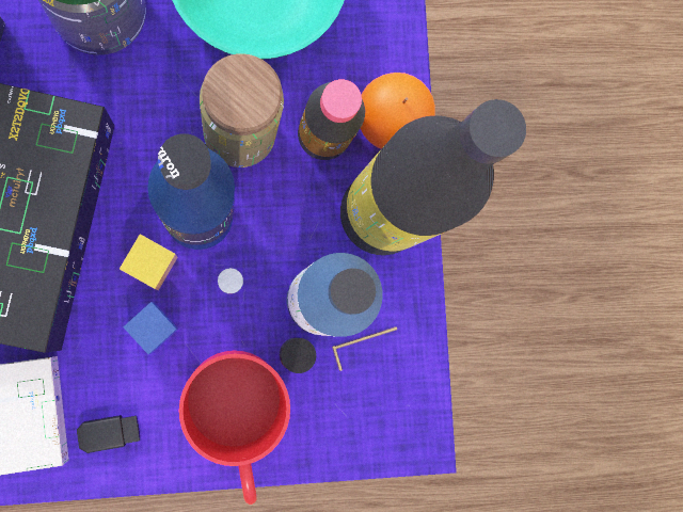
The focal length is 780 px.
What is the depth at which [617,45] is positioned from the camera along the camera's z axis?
1.538 m

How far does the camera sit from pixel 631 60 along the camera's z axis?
153.9cm

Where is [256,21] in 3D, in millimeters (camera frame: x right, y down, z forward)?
(-76, -209, 695)

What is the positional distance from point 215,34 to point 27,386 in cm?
33.5

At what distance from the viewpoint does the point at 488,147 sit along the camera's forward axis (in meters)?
0.402

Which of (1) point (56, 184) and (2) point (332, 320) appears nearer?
(2) point (332, 320)

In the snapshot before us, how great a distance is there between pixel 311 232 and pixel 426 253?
0.105m

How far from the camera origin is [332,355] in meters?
0.682

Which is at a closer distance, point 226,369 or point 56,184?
point 56,184

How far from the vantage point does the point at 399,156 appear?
495 mm

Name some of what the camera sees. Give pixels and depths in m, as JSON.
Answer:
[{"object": "box", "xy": [9, 418], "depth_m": 0.612}, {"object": "bottle", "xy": [335, 296], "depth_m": 0.508}, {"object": "coin", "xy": [229, 281], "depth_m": 0.673}]

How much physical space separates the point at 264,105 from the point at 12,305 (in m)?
0.247

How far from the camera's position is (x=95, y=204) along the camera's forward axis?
0.660m

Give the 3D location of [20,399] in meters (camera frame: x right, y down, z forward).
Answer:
(-0.257, 0.115, 0.615)

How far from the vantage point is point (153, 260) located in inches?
24.98

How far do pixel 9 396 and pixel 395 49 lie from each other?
0.447m

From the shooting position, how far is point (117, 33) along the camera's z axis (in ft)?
2.096
